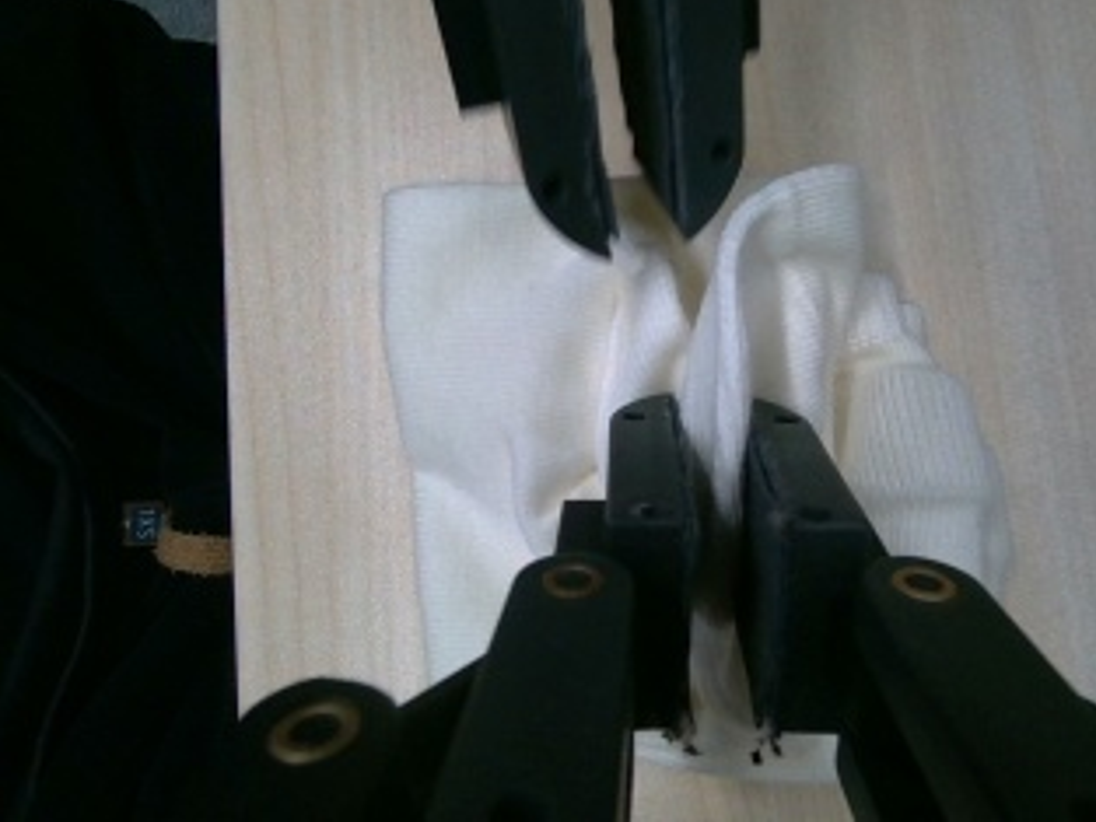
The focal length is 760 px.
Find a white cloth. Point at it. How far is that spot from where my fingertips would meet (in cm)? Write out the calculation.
Where the fingertips would meet: pixel (685, 446), depth ≈ 11.2 cm
White cloth: pixel (537, 337), depth ≈ 10.3 cm
Ahead = object depth - fingertip depth = 10.3 - 11.2 = -0.9 cm
Right of the fingertips ≈ -2.1 cm
Down from the fingertips ≈ -1.5 cm
Straight-line distance = √(ahead² + right² + down²) = √((-0.9)² + (-2.1)² + (-1.5)²) = 2.7 cm
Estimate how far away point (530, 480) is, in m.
0.105
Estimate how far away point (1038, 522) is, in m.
0.120
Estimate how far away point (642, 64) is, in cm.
9.1
